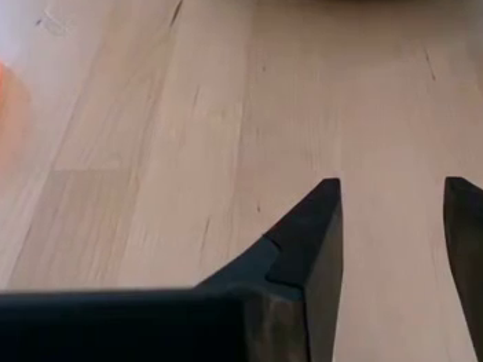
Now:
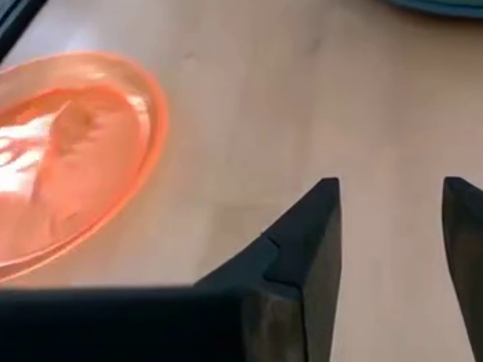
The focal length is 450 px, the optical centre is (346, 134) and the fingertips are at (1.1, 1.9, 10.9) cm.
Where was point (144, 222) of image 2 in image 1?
out of view
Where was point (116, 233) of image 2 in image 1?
out of view
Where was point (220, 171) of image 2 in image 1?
[61, 136]
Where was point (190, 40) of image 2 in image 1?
[44, 4]
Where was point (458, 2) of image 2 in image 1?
out of view
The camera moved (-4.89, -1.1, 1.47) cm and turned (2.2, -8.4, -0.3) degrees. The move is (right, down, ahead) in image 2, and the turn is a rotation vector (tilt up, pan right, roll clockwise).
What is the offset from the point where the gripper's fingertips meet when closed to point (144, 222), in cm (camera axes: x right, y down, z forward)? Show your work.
Same point in image 1: out of view, so can't triangulate
Depth by eye ≈ 23.0 cm
Right of the camera = (x - centre x) · depth / focal length = (144 - 346) · 23.0 / 450 = -10.3 cm
Down from the camera = (y - centre y) · depth / focal length = (222 - 134) · 23.0 / 450 = 4.5 cm
From the fingertips = (right, down, depth) - fingertips = (-10.3, 4.5, 23.0) - (1.1, 1.9, 10.9) = (-11.4, 2.6, 12.1) cm
Would closing now pinch that exact spot? no
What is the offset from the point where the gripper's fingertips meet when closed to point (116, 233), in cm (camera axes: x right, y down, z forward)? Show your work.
Same point in image 1: out of view, so can't triangulate
Depth by eye ≈ 22.7 cm
Right of the camera ≈ -11.8 cm
Down from the camera ≈ 5.0 cm
From the fingertips = (right, down, depth) - fingertips = (-11.8, 5.0, 22.7) - (1.1, 1.9, 10.9) = (-12.9, 3.1, 11.8) cm
Would closing now pinch that exact spot? no
